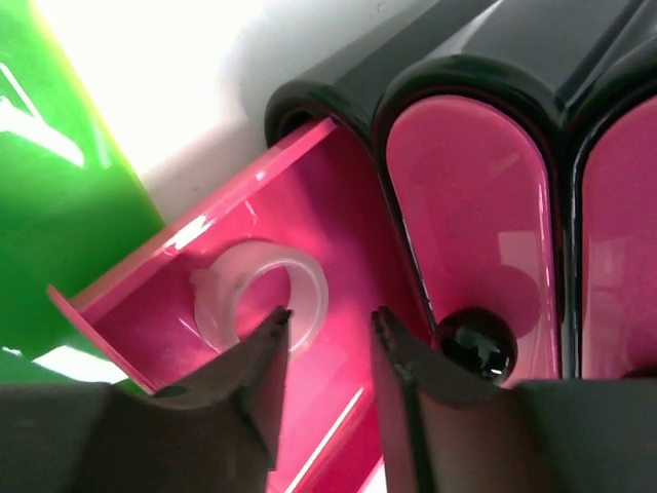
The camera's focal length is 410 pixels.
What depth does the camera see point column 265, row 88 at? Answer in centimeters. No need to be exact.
Maybe 17 cm.
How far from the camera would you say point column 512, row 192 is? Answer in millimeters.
It's 114 mm away.
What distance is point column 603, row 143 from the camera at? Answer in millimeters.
Around 91 mm.
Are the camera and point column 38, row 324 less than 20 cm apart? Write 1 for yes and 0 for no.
1
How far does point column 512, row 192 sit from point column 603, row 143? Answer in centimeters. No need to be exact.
About 3 cm, straight-line.
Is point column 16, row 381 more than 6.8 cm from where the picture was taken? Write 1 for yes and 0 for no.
1
